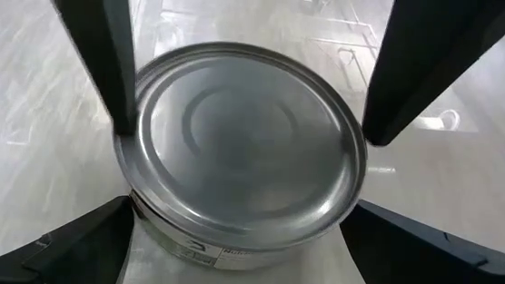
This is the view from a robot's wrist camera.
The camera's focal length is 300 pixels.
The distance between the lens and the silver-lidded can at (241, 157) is 3.8 in.
